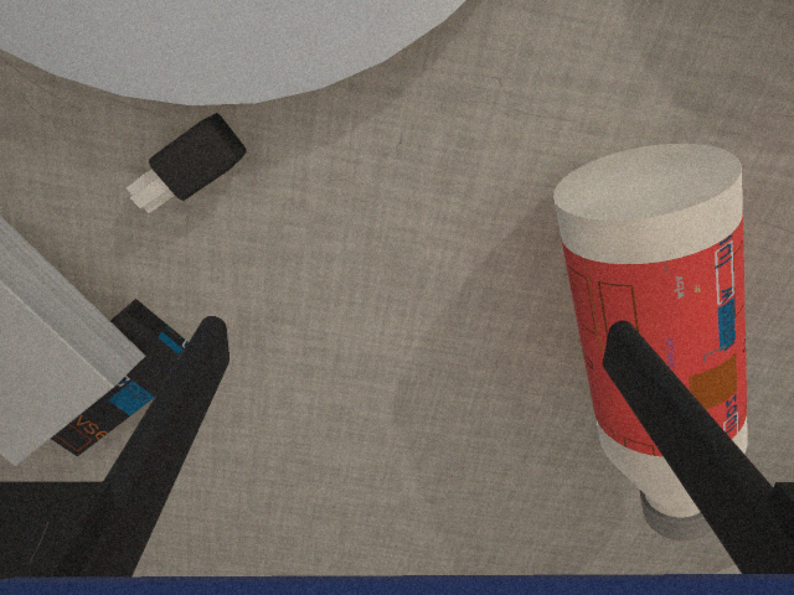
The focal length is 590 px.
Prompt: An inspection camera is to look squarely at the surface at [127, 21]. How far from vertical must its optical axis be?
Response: 7 degrees

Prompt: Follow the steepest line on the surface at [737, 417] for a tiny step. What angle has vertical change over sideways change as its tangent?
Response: 41 degrees

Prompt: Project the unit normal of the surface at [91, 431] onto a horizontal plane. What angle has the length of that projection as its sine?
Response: 0 degrees

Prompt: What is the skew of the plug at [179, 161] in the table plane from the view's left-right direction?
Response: 33 degrees

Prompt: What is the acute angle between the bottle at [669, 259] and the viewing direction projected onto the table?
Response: 19 degrees

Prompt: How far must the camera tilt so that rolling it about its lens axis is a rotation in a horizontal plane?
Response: 31 degrees

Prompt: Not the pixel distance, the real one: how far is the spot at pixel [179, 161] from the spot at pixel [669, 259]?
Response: 0.162 meters

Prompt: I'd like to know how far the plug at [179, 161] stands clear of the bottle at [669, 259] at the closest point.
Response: 0.108 meters

